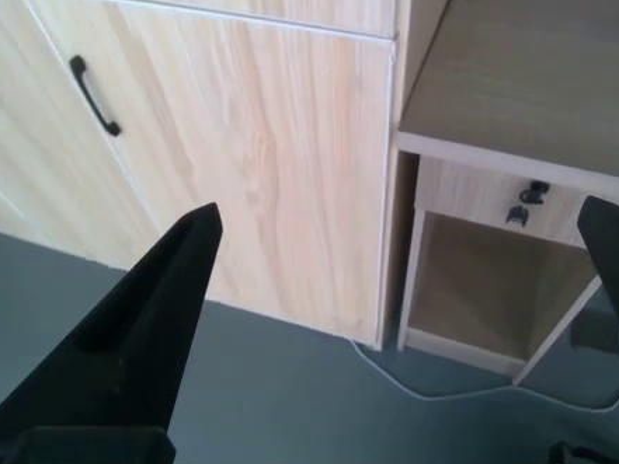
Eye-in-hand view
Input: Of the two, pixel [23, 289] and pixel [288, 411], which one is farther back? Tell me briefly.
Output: It would be pixel [23, 289].
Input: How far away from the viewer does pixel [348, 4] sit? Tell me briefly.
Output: 43.6 centimetres or so.
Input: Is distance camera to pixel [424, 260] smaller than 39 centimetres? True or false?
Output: false
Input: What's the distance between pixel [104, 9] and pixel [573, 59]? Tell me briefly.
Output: Straight line: 60.4 centimetres.
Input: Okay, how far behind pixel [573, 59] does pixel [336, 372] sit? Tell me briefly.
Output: 50.3 centimetres behind.
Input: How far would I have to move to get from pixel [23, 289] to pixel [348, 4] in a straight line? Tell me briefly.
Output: 127.6 centimetres or so.
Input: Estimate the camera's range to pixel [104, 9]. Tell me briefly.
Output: It's 55.0 centimetres away.
